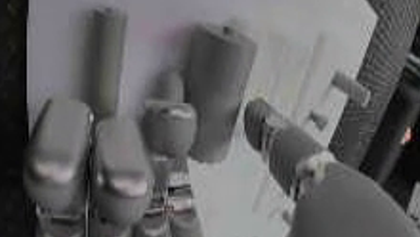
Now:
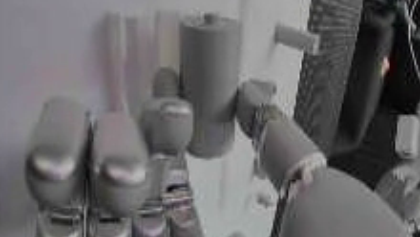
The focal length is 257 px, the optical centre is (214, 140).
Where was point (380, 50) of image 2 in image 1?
[407, 120]
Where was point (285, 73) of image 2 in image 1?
[330, 112]
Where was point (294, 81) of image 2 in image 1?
[334, 121]
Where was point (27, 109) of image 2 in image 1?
[156, 63]
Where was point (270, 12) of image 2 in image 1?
[333, 57]
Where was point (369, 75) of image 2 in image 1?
[391, 140]
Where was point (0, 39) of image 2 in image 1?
out of view
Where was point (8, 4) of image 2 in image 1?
out of view
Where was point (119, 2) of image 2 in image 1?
[242, 9]
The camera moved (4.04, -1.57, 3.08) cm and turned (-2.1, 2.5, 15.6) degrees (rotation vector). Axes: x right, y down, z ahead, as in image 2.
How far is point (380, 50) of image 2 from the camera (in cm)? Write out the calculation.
In image 1: (407, 120)
Lens distortion: too large to triangulate
Estimated depth ≈ 124.7 cm
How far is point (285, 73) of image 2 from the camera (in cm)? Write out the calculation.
In image 1: (330, 112)
Lens distortion: too large to triangulate
Estimated depth ≈ 29.4 cm
